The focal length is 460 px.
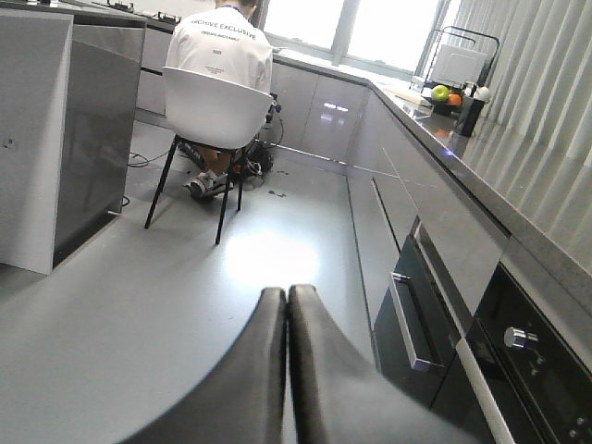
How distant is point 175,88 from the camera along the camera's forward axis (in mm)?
2073

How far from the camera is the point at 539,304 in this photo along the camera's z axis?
0.695 meters

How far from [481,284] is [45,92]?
136.8 centimetres

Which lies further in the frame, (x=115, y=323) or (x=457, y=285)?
(x=115, y=323)

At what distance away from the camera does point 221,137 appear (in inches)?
85.21

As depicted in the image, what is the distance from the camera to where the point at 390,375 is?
1.348 m

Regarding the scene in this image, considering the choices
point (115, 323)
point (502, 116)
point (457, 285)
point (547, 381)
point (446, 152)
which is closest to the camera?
point (547, 381)

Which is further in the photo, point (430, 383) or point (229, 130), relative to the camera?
point (229, 130)

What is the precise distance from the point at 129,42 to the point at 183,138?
0.504 metres

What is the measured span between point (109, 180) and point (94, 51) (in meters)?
0.642

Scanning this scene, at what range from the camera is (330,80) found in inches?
150.80

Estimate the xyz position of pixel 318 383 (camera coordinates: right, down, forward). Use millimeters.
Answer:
(5, 29, 73)

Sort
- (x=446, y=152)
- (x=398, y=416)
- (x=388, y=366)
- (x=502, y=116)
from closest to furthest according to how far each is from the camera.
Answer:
(x=398, y=416), (x=446, y=152), (x=388, y=366), (x=502, y=116)

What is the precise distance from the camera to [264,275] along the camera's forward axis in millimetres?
2062

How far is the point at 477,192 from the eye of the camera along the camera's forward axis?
1001 millimetres

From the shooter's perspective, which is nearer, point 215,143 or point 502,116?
point 215,143

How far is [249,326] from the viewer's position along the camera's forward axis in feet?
0.303

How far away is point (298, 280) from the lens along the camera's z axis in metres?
2.092

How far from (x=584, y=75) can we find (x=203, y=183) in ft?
6.102

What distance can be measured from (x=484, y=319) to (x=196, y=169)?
2.564 metres

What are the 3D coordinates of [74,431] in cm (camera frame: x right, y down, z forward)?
(-51.5, 56.2, 113.3)

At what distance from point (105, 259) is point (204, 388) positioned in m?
1.943

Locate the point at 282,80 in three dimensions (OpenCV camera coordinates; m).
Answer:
(-0.014, -1.031, 3.866)
